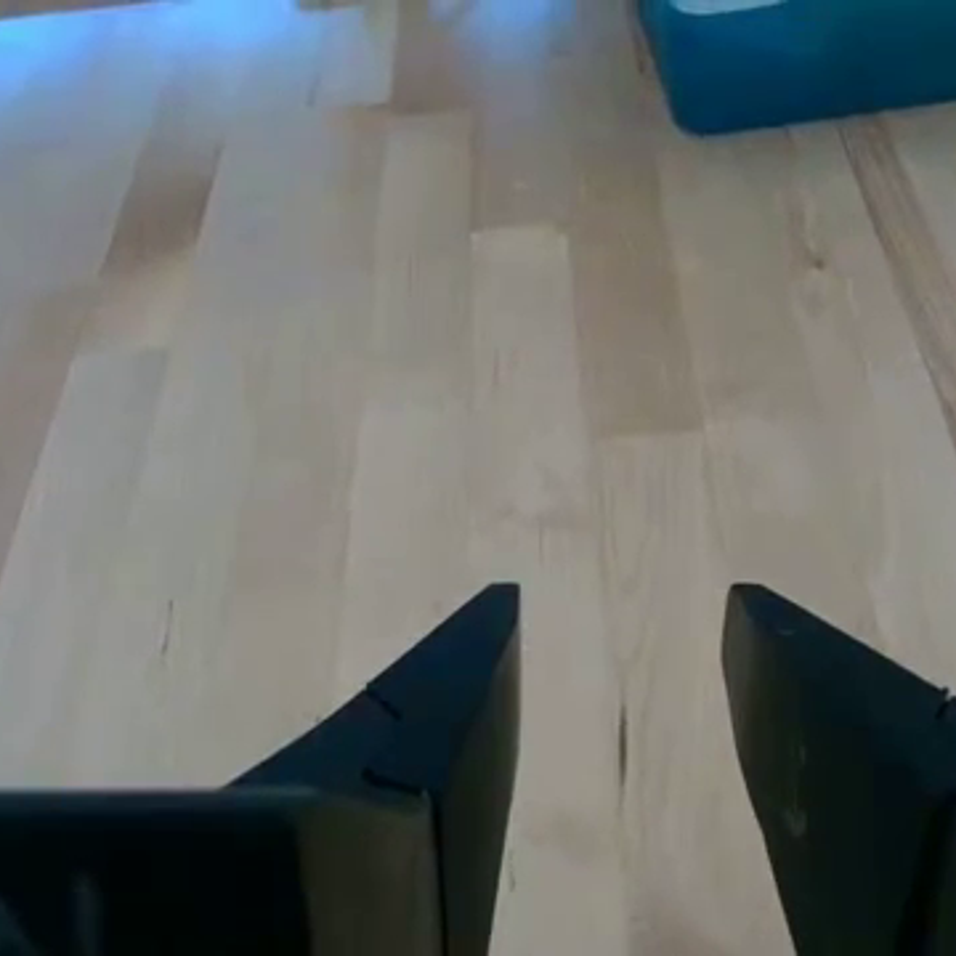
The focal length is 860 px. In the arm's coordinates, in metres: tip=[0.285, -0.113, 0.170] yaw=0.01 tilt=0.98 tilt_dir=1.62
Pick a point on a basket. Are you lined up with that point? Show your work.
Basket: pixel (827, 54)
Going straight down, the gripper lands at: (613, 905)
Error right in the picture ≈ 0.121 m
Error up in the picture ≈ 0.362 m
Picture right, in the arm's axes = (cos(yaw), sin(yaw)) = (cos(0.01), sin(0.01)) = (1.000, 0.010)
Picture up, in the arm's axes = (-sin(yaw), cos(yaw)) = (-0.010, 1.000)
Move = error right × picture right + error up × picture up = 0.121 × (1.000, 0.010) + 0.362 × (-0.010, 1.000) = (0.117, 0.363) m
Target = tip + move = (0.285, -0.113) + (0.117, 0.363) = (0.402, 0.250) m
Distance to move = √(0.117² + 0.363²) = 0.381 m
Lined up (within 0.02 m)? 0.381 ≥ 0.02, so no
